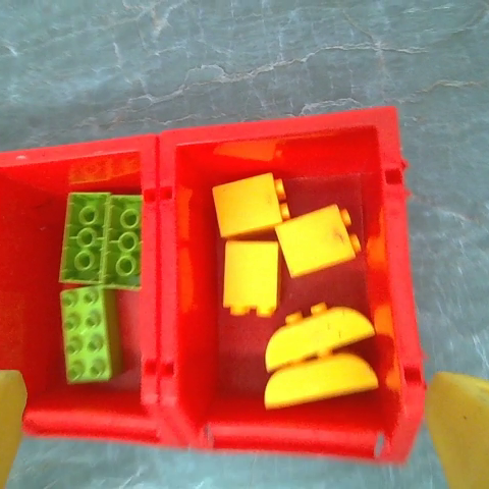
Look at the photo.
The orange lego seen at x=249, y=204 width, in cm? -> ~3.2 cm
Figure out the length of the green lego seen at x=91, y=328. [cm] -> ~6.2 cm
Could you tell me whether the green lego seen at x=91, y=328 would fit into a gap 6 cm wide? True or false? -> true
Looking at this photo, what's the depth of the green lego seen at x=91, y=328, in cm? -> ~26.8 cm
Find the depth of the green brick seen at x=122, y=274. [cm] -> ~26.8 cm
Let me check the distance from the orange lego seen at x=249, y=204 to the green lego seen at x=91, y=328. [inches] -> ~5.3 in
